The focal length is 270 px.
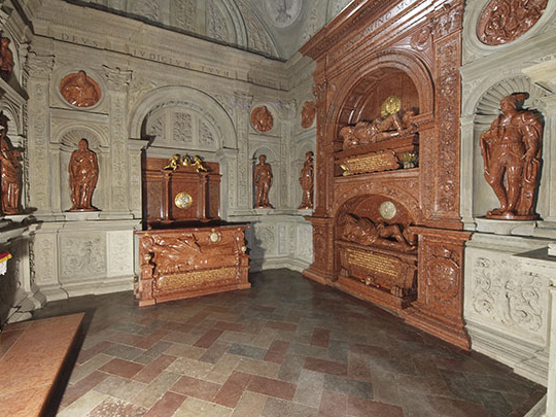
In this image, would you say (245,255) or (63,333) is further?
(245,255)

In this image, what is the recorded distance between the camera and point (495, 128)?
10.1 ft

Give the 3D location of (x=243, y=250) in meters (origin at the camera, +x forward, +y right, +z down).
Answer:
(5.16, -0.67, 0.80)

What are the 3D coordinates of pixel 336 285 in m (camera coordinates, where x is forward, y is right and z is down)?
(5.25, 1.11, 1.48)

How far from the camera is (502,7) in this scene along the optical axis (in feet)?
9.75

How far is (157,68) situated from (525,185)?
20.1 feet

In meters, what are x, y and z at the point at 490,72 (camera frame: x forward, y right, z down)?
(3.09, 2.42, -1.55)

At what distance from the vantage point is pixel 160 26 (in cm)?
541

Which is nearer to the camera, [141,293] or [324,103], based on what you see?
[141,293]

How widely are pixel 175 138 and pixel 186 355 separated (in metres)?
4.45

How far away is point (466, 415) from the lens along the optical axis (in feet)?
7.18

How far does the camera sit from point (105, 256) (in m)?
4.95

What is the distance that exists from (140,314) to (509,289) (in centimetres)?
468

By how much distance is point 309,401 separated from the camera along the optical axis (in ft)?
7.61

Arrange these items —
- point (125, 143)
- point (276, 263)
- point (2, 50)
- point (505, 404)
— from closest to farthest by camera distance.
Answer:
point (505, 404) → point (2, 50) → point (125, 143) → point (276, 263)

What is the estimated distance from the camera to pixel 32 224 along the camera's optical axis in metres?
4.15

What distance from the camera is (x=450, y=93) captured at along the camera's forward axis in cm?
344

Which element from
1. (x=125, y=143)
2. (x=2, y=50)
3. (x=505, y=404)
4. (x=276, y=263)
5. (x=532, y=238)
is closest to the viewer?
(x=505, y=404)

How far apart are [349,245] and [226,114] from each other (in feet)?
12.9

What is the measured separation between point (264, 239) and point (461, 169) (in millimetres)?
4271

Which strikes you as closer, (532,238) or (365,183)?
(532,238)

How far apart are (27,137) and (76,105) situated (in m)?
0.95

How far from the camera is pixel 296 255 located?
21.8 ft
